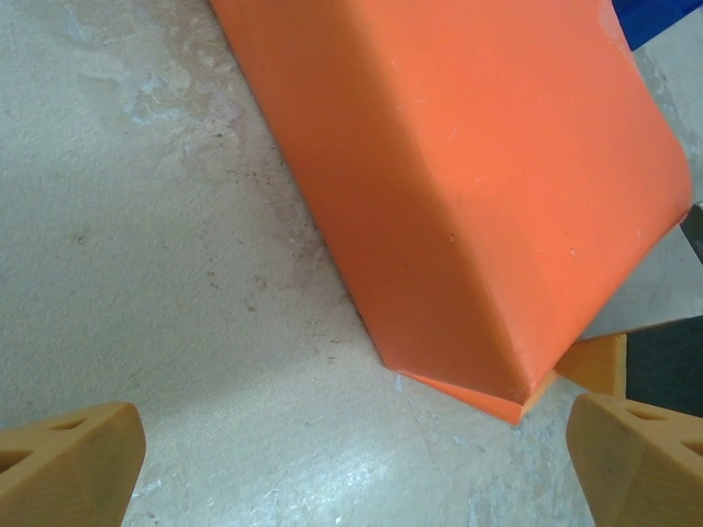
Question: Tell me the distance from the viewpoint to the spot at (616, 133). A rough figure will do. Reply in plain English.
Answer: Approximately 17cm.

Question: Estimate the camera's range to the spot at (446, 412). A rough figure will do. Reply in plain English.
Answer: The spot at (446, 412) sits about 20cm away.

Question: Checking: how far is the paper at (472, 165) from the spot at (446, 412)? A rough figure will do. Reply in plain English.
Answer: 12cm

